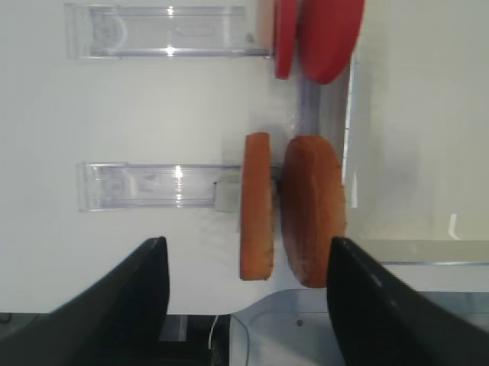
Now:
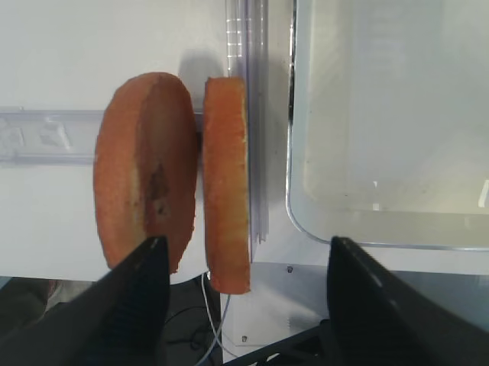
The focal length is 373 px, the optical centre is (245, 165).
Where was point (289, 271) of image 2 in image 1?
[299, 324]
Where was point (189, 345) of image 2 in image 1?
out of view
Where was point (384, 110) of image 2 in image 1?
[405, 164]
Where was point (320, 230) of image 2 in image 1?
hidden
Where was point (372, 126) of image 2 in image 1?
[396, 176]
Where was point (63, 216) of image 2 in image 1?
hidden
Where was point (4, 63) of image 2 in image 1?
[120, 128]
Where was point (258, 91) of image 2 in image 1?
hidden
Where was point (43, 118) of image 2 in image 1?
[144, 171]
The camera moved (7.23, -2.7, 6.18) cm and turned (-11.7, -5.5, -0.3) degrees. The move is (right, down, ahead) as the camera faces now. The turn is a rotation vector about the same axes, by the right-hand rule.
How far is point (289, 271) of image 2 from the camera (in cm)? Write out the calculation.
Match in image 1: (299, 324)
Lens distortion: small
Corrected for the turn = (299, 324) rotated by (11.7, 5.5, 0.3) degrees = (331, 242)
Disparity in x = 331 - 289 = 42 px
Pixels from centre = 331 - 245 = 86 px
Depth = (focal length * move right - pixels from centre * move ahead) / disparity = (373 * 7.23 - 86 * 6.18) / 42 = (2696.79 - 531.48) / 42 = 2165.31 / 42 = 51.6 cm
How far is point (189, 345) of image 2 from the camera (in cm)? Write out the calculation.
Match in image 1: out of view, so can't triangulate
Depth ~ 126.9 cm
